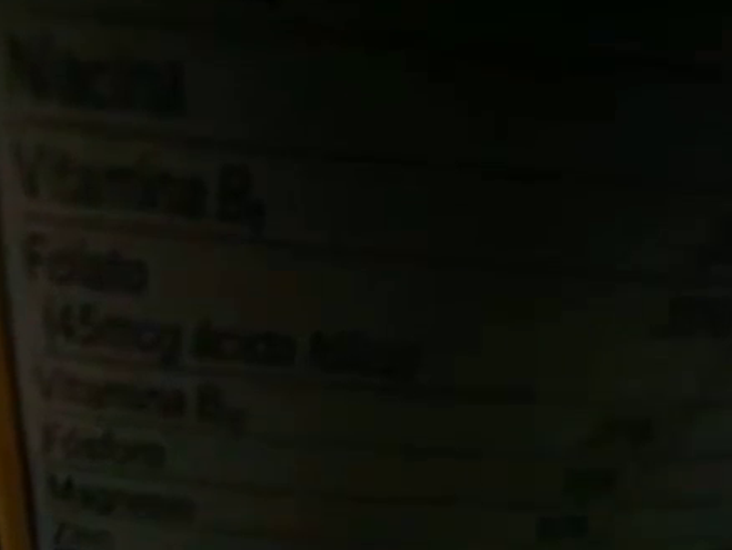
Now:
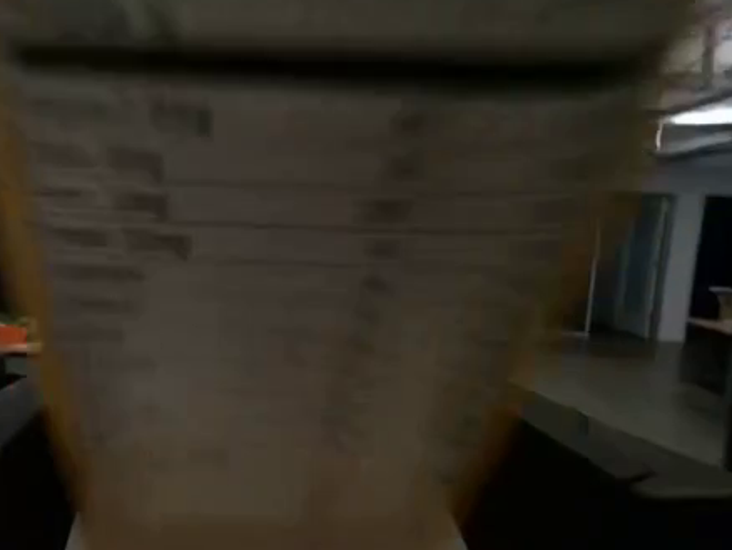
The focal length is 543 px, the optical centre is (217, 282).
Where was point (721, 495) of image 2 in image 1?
on the gripper
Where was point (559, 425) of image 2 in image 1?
on the gripper
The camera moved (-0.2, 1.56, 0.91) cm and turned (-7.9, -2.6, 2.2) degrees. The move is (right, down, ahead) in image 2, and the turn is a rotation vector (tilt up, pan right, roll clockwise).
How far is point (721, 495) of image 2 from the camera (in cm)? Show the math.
Match in image 1: it moves with the camera, so can't triangulate
Depth ≈ 5.1 cm
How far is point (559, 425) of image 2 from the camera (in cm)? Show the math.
Match in image 1: it moves with the camera, so can't triangulate
Depth ≈ 7.2 cm
